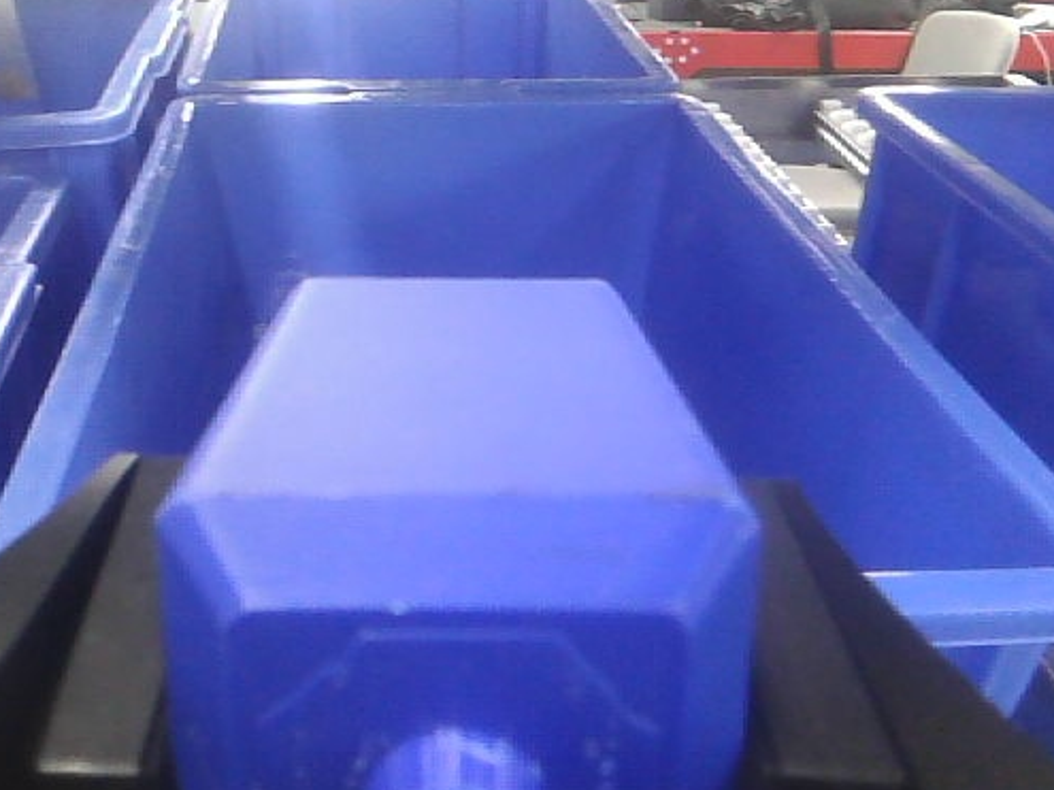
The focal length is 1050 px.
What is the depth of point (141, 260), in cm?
48.3
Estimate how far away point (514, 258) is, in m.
0.74
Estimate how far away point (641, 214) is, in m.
0.73
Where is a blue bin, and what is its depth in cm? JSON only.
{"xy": [371, 18], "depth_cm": 110.4}
